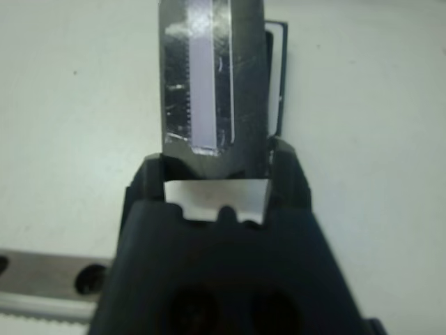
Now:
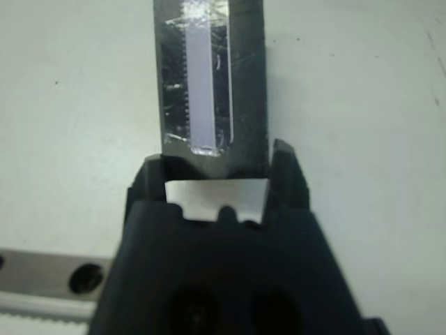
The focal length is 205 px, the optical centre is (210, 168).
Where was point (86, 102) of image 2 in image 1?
[106, 89]
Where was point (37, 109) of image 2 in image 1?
[56, 93]
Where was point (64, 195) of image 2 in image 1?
[78, 180]
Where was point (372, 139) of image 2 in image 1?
[399, 142]
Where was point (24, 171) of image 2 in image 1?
[37, 153]
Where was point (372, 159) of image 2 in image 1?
[400, 161]
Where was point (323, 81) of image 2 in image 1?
[348, 82]
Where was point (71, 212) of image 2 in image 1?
[84, 197]
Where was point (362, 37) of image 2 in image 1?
[386, 44]
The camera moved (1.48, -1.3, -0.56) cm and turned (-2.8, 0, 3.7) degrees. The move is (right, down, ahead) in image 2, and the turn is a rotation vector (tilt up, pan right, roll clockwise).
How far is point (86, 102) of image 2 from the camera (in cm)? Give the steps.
Match in image 1: (106, 89)
Lens distortion: small
Without the rotation = (106, 89) rotated by (2.8, 0, -3.7) degrees = (99, 84)
Parallax in y = 84 - 102 = -18 px
Pixels from centre = 84 - 168 = -84 px
Depth = (focal length × move down - pixels from centre × move ahead) / parallax = (205 × (-1.3) - (-84) × (-0.56)) / (-18) = (-266.5 - 47.04) / (-18) = -313.54 / (-18) = 17.4 cm
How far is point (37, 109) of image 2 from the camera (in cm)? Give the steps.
Match in image 1: (56, 93)
Lens distortion: small
Without the rotation = (56, 93) rotated by (2.8, 0, -3.7) degrees = (48, 92)
Parallax in y = 92 - 109 = -17 px
Pixels from centre = 92 - 168 = -76 px
Depth = (focal length × move down - pixels from centre × move ahead) / parallax = (205 × (-1.3) - (-76) × (-0.56)) / (-17) = (-266.5 - 42.56) / (-17) = -309.06 / (-17) = 18.2 cm
